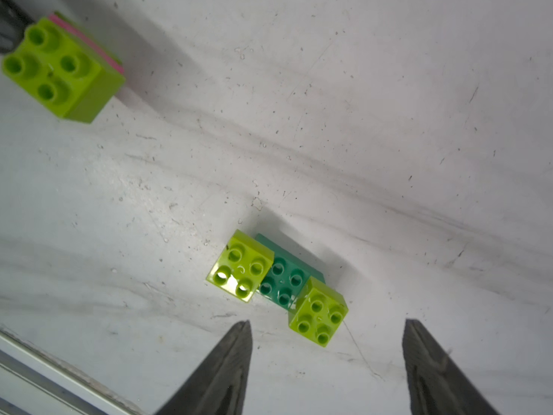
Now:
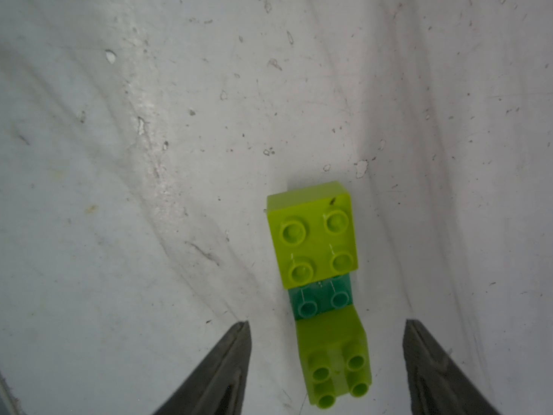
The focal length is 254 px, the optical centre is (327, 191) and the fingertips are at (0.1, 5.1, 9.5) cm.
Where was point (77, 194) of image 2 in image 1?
[150, 337]
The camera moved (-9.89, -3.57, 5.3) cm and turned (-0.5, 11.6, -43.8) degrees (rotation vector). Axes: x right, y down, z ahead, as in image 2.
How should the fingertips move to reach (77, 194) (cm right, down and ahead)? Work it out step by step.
In image 1: (150, 337)
Lens distortion: small, but non-square pixels can throw off triangulation
Estimated depth ≈ 10.9 cm
Right of the camera = (x - centre x) · depth / focal length = (77 - 327) · 10.9 / 254 = -10.7 cm
Down from the camera = (y - centre y) · depth / focal length = (194 - 191) · 10.9 / 254 = 0.1 cm
Offset = (right, down, depth) - fingertips = (-10.7, 0.1, 10.9) - (0.1, 5.1, 9.5) = (-10.8, -5.0, 1.4) cm
Would closing now pinch that exact spot? no
